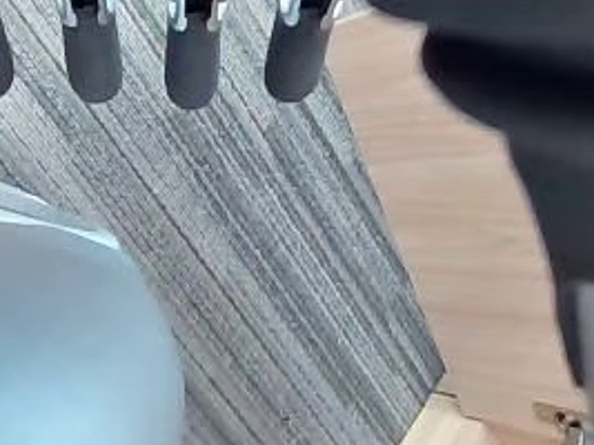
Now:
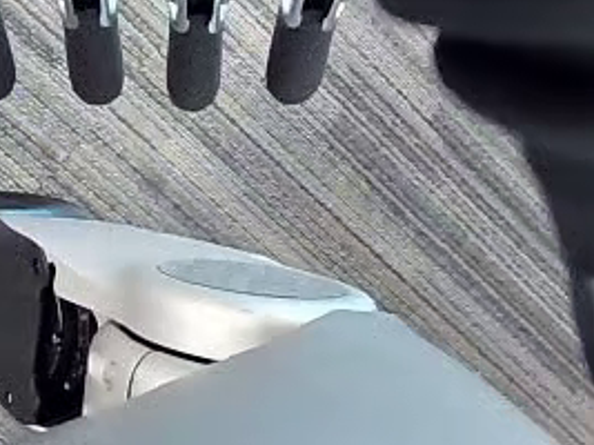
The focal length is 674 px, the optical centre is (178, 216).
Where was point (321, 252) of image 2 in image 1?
[140, 236]
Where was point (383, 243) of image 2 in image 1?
[201, 239]
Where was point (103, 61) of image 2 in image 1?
on the gripper
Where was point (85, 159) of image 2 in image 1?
out of view
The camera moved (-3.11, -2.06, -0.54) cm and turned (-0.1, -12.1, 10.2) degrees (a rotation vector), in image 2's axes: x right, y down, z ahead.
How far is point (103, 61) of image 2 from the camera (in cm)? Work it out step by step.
In image 1: it moves with the camera, so can't triangulate
Depth ≈ 18.4 cm
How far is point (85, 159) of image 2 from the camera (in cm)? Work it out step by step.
In image 1: out of view, so can't triangulate
Depth ≈ 51.0 cm
